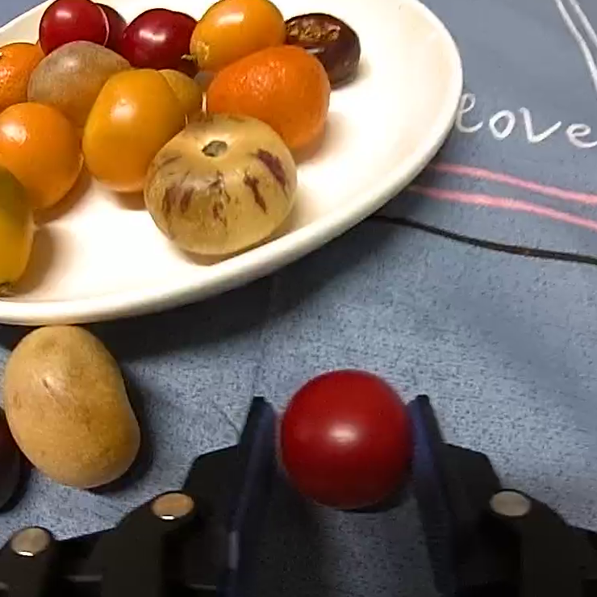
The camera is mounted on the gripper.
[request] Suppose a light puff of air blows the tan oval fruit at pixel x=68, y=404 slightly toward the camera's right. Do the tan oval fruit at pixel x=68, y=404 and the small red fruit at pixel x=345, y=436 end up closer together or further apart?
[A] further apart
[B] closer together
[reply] [B] closer together
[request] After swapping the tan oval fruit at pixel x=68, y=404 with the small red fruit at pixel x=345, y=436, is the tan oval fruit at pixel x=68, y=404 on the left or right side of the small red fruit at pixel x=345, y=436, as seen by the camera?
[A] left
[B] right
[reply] [B] right
